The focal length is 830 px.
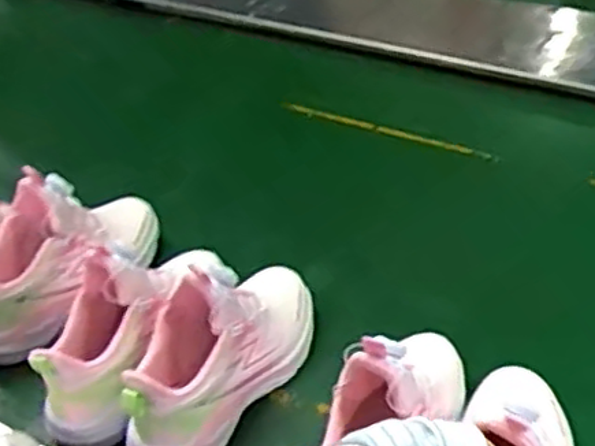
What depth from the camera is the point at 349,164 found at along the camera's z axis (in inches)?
57.30

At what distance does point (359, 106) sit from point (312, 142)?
16.3 centimetres

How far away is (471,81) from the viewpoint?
1.236 metres

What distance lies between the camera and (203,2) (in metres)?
1.474

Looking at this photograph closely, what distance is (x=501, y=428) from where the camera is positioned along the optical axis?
554 millimetres

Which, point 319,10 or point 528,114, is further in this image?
point 319,10

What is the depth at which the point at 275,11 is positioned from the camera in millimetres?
1375

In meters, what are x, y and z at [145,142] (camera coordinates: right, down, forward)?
(-0.269, -0.142, 1.475)

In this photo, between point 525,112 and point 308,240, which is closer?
point 525,112

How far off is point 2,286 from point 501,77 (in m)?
0.759

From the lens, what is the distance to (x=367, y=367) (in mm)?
609

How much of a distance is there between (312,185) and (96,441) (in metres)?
0.846

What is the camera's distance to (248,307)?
74.2 centimetres

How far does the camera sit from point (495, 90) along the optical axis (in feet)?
3.968

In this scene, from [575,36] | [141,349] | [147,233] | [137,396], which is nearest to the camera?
[137,396]

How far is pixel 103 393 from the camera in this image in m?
0.707

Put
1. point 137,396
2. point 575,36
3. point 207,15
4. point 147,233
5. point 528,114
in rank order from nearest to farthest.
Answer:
1. point 137,396
2. point 147,233
3. point 528,114
4. point 575,36
5. point 207,15

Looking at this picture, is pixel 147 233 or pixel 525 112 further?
pixel 525 112

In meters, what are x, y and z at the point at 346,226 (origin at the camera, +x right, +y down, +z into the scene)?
(0.088, 0.006, 1.474)

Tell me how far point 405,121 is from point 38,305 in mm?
676

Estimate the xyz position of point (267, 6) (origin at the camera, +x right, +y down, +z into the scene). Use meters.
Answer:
(-0.049, -0.355, 1.361)

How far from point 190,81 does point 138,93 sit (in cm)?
9.8

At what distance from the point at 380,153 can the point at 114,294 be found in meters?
0.776
